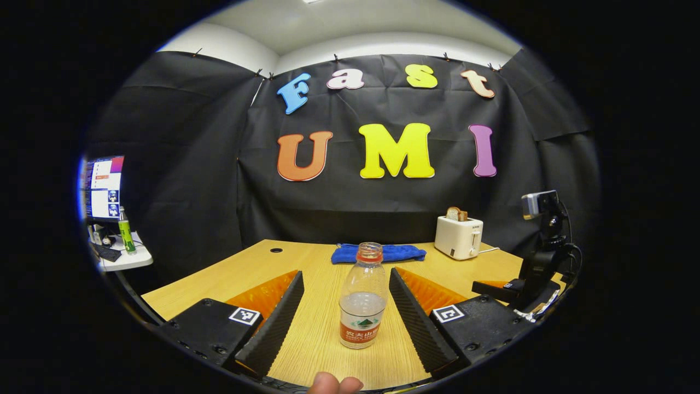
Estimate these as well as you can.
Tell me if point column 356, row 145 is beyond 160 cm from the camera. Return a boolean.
False
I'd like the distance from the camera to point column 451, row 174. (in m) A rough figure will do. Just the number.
0.68
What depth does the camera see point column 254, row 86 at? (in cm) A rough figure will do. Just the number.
84
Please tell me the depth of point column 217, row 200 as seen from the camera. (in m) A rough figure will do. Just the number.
0.69
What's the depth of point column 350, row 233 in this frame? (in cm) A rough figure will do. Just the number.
74
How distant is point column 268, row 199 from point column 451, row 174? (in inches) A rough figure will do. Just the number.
34
